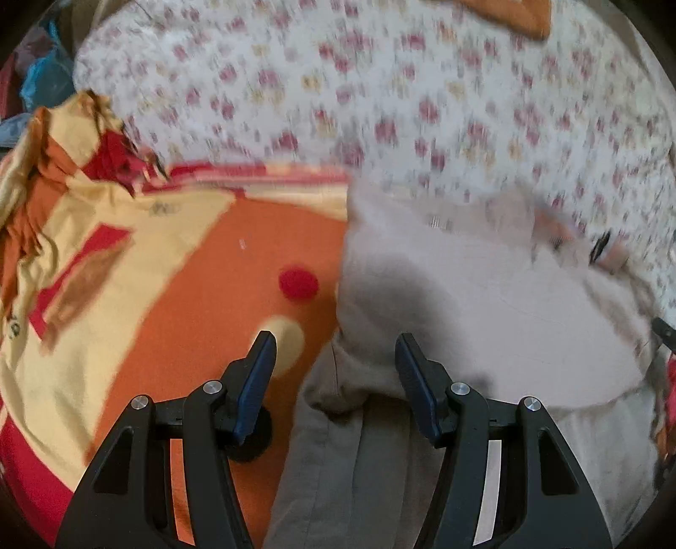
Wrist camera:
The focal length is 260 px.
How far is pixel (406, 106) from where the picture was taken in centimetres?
approx. 24 cm
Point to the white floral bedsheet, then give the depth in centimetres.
(380, 84), 24 cm
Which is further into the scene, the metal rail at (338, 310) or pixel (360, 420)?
This image doesn't seem to have a metal rail in it.
